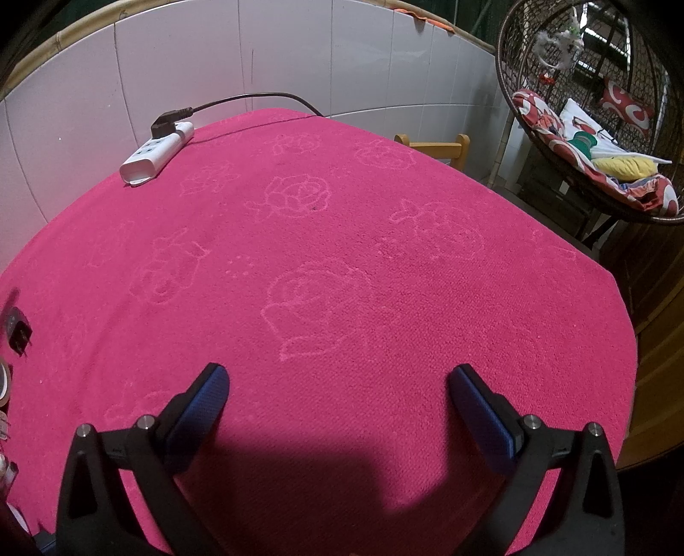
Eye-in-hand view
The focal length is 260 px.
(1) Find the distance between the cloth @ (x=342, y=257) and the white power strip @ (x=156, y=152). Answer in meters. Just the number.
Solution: 0.26
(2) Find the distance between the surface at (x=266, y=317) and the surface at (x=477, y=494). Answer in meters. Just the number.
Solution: 0.13
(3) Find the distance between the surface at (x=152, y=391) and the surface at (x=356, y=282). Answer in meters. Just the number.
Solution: 0.12
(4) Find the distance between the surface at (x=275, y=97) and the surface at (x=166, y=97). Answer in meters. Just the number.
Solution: 0.20
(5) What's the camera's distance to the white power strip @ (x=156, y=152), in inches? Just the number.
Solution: 8
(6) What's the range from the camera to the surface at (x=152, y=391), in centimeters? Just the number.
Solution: 10
